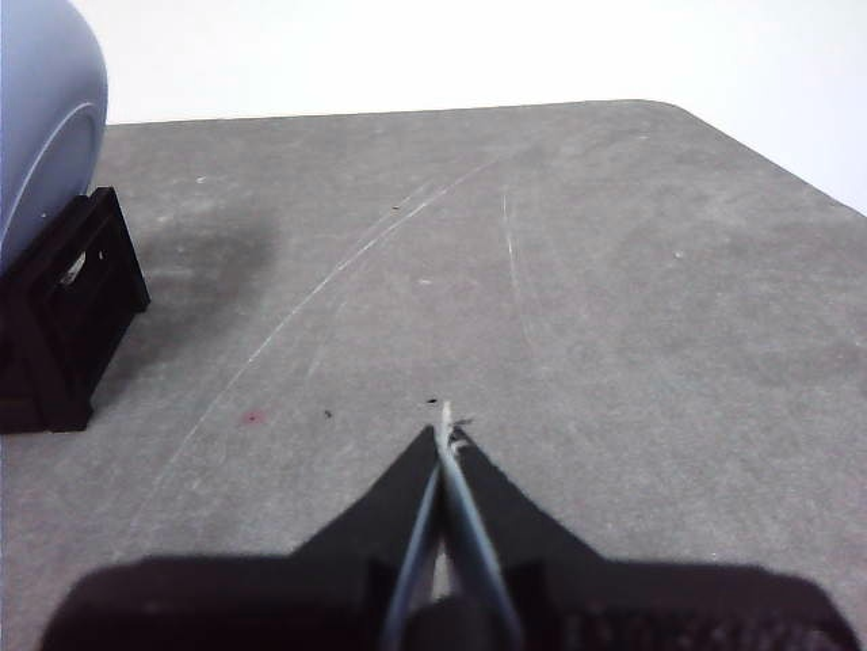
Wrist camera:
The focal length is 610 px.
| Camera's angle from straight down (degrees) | 55 deg |
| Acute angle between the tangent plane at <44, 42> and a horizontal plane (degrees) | 80 deg |
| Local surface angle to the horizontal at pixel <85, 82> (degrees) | 77 deg |
